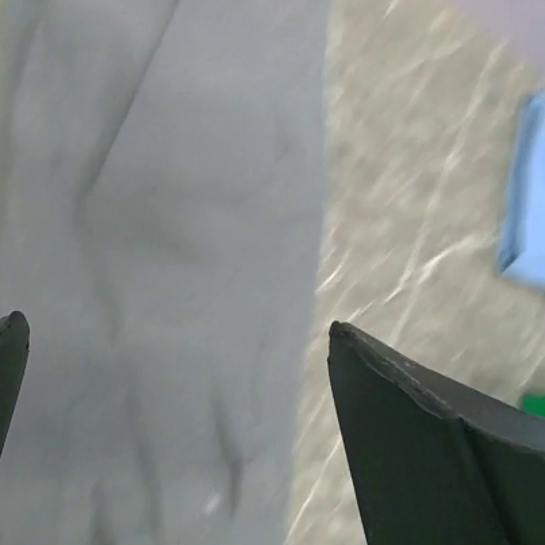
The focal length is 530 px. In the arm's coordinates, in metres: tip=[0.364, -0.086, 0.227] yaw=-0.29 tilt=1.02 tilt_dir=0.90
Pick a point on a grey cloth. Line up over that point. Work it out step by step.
Grey cloth: at (161, 172)
Going straight down, the gripper lands at: (16, 302)
Gap right in the picture ≈ 0.100 m
Gap up in the picture ≈ 0.094 m
Picture right, in the arm's axes = (cos(yaw), sin(yaw)) = (cos(-0.29), sin(-0.29)) = (0.958, -0.286)
Picture up, in the arm's axes = (-sin(yaw), cos(yaw)) = (0.286, 0.958)
Move = gap right × picture right + gap up × picture up = 0.100 × (0.958, -0.286) + 0.094 × (0.286, 0.958) = (0.123, 0.061) m
Goal = tip + move = (0.364, -0.086) + (0.123, 0.061) = (0.487, -0.025) m
Length of the move = √(0.123² + 0.061²) = 0.137 m
Lined up already (within 0.02 m)? 0.137 ≥ 0.02, so no
